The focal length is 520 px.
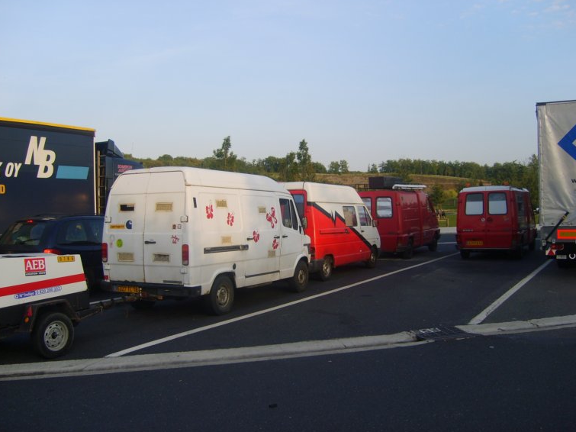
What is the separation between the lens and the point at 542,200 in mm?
12681

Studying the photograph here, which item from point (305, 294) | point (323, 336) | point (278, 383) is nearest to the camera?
point (278, 383)

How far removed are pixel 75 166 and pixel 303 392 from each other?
10596 mm

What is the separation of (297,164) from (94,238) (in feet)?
78.0

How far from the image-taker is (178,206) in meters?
8.43

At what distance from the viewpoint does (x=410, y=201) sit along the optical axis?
1861 centimetres

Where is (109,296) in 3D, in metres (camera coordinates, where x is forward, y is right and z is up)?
(11.25, -3.82, -1.72)

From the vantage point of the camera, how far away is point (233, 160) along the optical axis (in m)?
36.7

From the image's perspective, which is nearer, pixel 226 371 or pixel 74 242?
pixel 226 371

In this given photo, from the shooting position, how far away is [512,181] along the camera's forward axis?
49.4 meters

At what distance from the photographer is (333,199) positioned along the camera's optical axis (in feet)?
44.6

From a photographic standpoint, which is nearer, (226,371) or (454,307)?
(226,371)

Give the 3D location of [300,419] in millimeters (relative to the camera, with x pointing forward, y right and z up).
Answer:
(4573, 106, -1771)

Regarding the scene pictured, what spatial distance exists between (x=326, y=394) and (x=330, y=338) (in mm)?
2273

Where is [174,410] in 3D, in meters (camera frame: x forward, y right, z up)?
(4.83, -1.04, -1.78)

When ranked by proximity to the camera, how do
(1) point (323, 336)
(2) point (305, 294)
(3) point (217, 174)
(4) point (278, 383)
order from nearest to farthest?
(4) point (278, 383) < (1) point (323, 336) < (3) point (217, 174) < (2) point (305, 294)

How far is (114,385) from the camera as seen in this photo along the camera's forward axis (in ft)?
18.3

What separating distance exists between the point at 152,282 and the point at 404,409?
5.04 metres

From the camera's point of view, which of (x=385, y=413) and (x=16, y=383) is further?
(x=16, y=383)

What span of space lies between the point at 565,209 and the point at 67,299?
11.0 metres

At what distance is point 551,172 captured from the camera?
1260 cm

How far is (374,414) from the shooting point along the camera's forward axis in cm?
466

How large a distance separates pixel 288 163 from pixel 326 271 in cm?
2308
